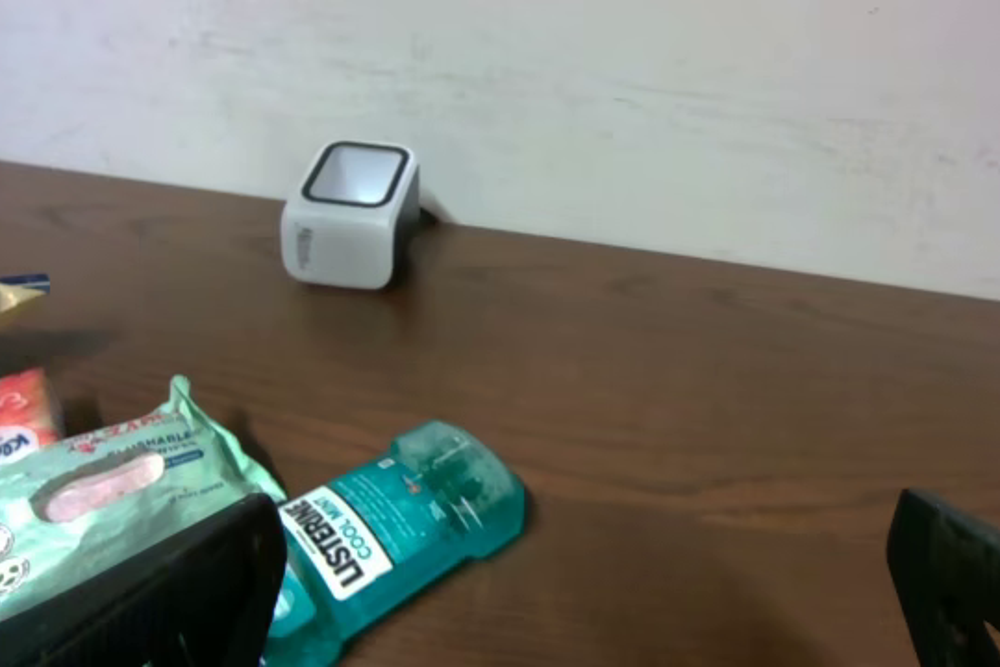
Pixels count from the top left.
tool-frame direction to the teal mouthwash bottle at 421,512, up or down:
down
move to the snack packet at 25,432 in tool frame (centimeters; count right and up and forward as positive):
-25, -8, 15
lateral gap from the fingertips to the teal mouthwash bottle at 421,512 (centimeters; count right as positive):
-7
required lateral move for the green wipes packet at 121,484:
left
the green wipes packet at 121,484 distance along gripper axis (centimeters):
13
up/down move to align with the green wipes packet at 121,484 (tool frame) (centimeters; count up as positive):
-9
